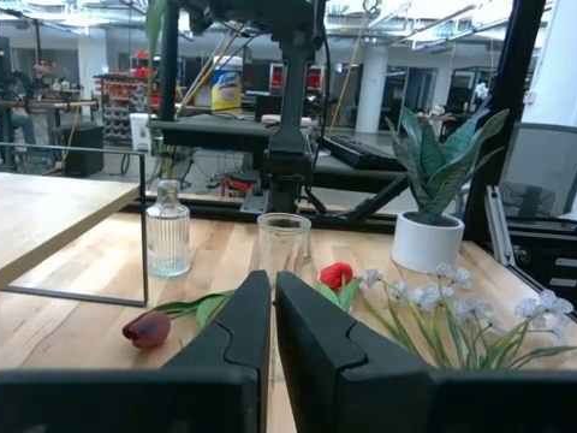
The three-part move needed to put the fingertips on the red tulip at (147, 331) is 96 mm to the left, 168 mm down and 212 mm forward.
